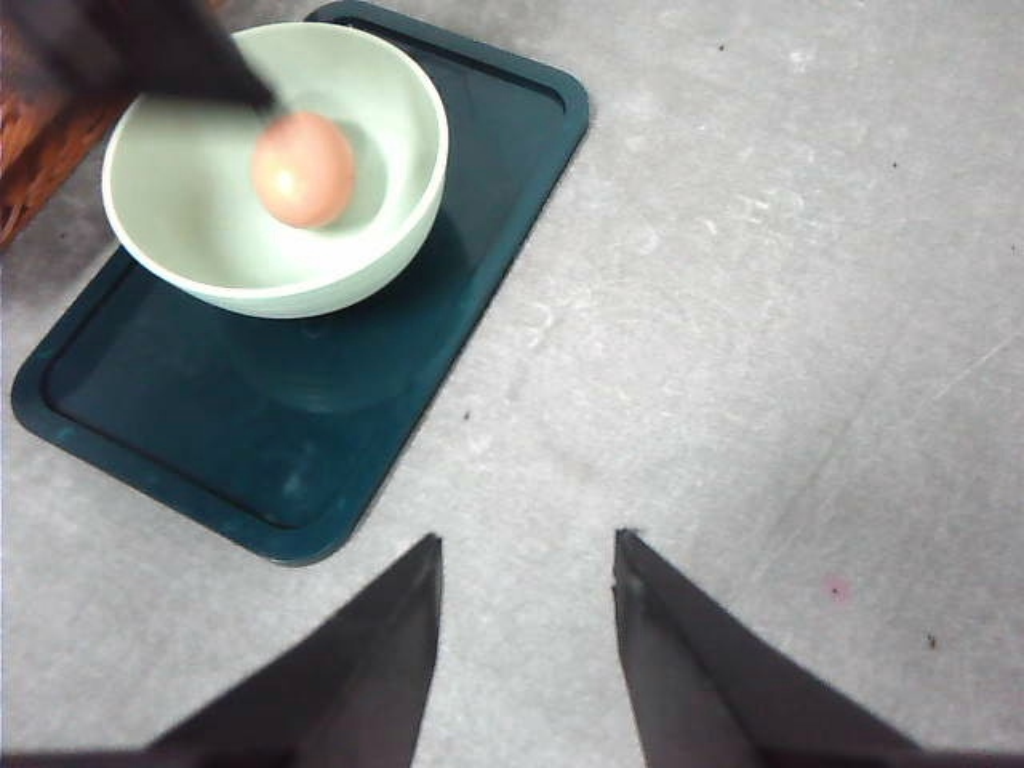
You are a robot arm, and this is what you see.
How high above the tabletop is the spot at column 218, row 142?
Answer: 3.2 cm
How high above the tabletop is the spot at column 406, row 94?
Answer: 5.4 cm
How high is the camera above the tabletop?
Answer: 28.7 cm
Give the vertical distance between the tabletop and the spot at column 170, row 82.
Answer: 9.1 cm
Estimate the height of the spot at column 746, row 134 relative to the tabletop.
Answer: 0.0 cm
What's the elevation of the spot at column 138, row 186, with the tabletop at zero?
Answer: 5.0 cm
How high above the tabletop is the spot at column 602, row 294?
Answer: 0.0 cm
